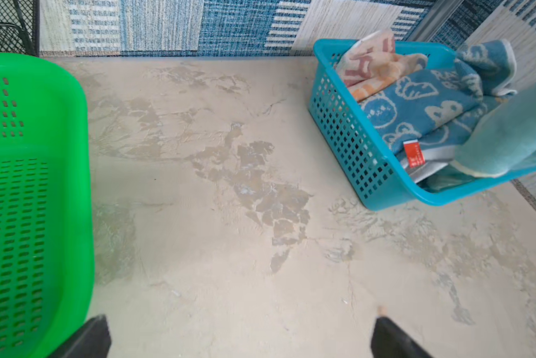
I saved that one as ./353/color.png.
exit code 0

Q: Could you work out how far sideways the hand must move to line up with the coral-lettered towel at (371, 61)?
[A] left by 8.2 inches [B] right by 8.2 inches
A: [B]
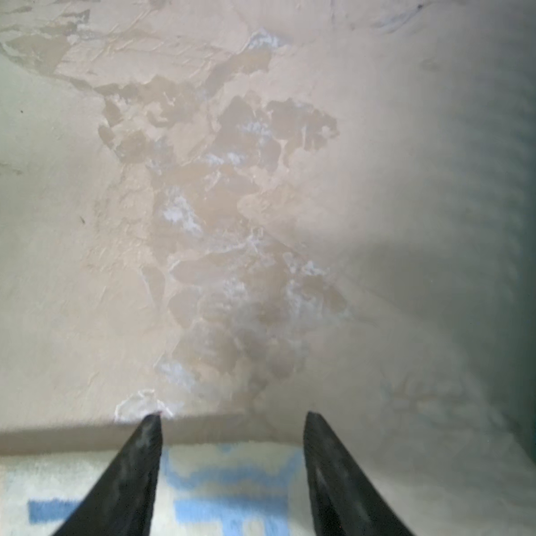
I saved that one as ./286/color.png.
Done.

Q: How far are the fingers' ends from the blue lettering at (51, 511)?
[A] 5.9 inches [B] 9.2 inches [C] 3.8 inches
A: [C]
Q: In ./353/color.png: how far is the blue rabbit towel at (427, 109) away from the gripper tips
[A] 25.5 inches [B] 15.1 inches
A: [B]
